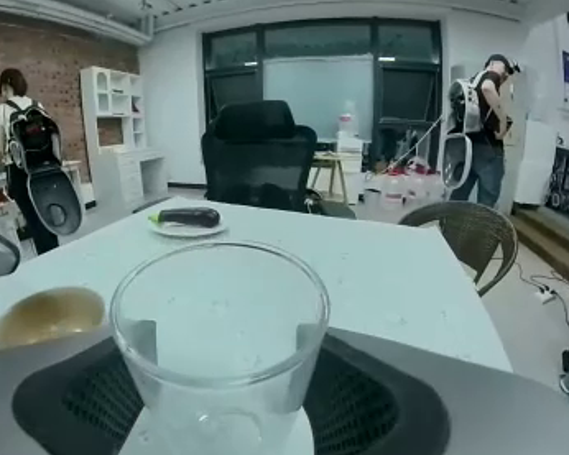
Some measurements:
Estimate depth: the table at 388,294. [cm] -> I'd say 34.0 centimetres.
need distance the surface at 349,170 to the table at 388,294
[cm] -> My estimate is 281.2 centimetres.
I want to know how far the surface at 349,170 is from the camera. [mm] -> It's about 2968 millimetres away.
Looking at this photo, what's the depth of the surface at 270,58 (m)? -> 3.172 metres or so.
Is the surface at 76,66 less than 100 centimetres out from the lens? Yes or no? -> No.
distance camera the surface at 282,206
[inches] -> It's 42.3 inches away.
